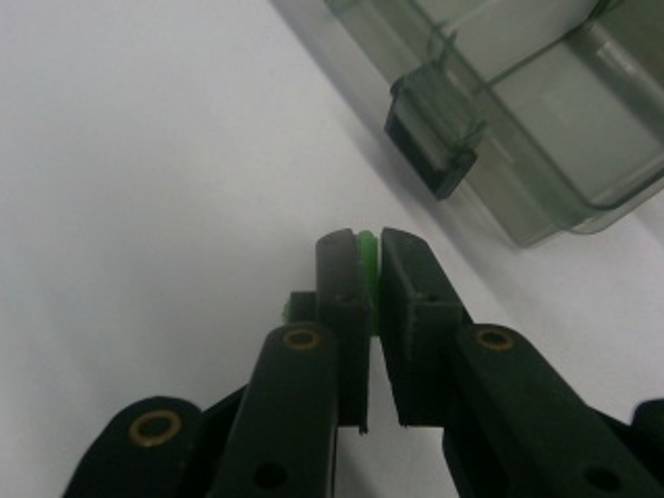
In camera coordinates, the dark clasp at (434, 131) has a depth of 10.5cm.
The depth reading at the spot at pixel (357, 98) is 14.0cm.
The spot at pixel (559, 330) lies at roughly 12.1cm from the camera.
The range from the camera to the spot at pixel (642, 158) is 12.9cm.
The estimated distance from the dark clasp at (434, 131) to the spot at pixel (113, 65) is 11.1cm.
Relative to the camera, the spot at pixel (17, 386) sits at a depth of 12.6cm.
